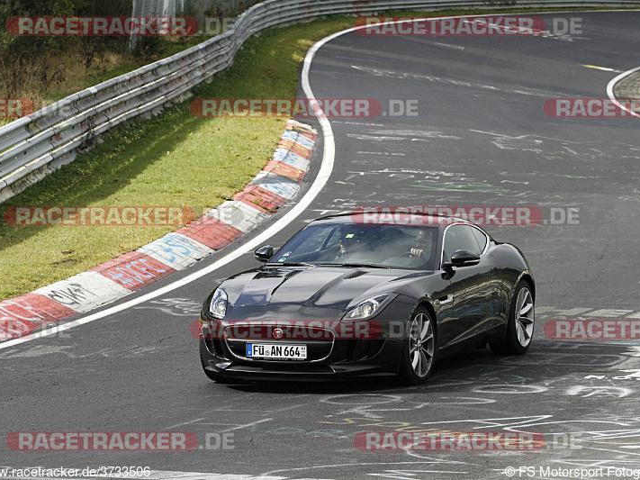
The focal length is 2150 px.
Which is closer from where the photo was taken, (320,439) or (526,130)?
(320,439)

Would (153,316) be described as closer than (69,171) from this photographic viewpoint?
Yes

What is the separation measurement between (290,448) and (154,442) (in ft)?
3.11

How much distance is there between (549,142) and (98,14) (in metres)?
16.5

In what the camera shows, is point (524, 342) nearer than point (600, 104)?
Yes

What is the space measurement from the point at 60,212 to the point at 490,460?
737 inches

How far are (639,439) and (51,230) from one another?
1659 centimetres

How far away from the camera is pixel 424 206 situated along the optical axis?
32980 millimetres

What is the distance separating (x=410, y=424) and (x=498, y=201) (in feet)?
64.9

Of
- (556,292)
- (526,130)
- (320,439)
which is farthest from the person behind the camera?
(526,130)

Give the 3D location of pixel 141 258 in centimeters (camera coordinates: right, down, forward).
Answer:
(-219, 22, 2631)

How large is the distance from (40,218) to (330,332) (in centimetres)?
1431

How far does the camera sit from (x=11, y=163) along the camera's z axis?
30332mm

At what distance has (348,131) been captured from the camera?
146 ft

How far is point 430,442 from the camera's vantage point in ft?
43.2

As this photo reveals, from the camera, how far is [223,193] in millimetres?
32616

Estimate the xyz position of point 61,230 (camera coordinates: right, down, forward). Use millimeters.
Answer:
(-3473, -133, 28837)

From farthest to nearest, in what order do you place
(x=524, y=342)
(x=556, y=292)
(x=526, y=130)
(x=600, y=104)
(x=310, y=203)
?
1. (x=600, y=104)
2. (x=526, y=130)
3. (x=310, y=203)
4. (x=556, y=292)
5. (x=524, y=342)

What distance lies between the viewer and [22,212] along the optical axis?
30.1m

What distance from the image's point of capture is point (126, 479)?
39.1ft

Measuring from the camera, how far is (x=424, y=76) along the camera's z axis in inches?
2327

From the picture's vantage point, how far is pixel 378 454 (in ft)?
41.7

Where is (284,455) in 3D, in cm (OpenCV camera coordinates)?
(-21, 128, 1276)
